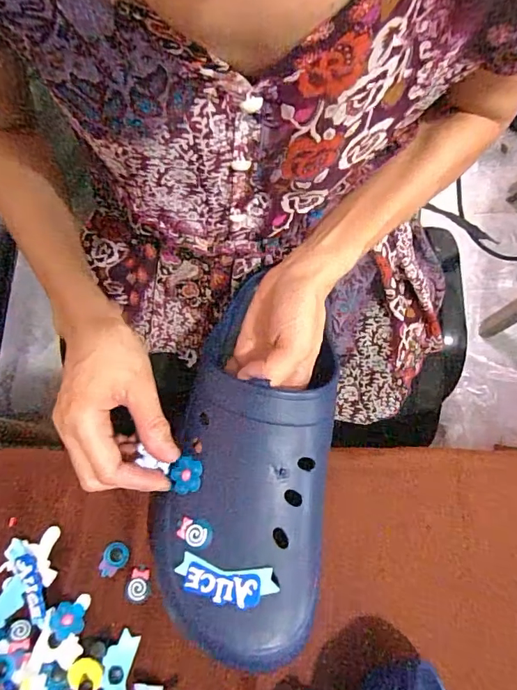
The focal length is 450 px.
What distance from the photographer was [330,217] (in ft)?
1.16

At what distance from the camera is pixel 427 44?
22.4 centimetres

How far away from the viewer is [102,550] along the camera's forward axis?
0.36m

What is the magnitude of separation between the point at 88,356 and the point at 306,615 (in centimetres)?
21.8

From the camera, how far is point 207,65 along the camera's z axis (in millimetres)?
228

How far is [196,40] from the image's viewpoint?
212 millimetres

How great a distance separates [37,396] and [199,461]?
88.9 centimetres

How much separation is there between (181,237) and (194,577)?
0.811 feet

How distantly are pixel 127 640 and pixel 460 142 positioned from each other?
1.508 ft

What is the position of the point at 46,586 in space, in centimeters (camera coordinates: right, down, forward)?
(-16.4, 18.7, 35.1)

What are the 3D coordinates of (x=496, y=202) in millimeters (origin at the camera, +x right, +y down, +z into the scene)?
(614, -368, 1171)

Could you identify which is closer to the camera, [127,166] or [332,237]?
[127,166]

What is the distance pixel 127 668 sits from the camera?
33.8cm

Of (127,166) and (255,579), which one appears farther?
(127,166)

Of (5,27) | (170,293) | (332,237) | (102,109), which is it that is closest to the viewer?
(5,27)

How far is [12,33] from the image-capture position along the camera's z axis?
0.731 ft

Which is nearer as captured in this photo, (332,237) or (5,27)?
(5,27)

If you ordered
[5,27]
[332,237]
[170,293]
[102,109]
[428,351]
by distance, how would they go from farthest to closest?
[428,351] → [170,293] → [332,237] → [102,109] → [5,27]

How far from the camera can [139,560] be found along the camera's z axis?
35.8 cm

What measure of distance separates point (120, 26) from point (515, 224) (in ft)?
3.90

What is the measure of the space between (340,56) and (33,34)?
0.15 meters

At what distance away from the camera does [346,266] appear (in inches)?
13.11

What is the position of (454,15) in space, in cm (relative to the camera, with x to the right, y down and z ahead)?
(9.1, -15.3, 21.1)
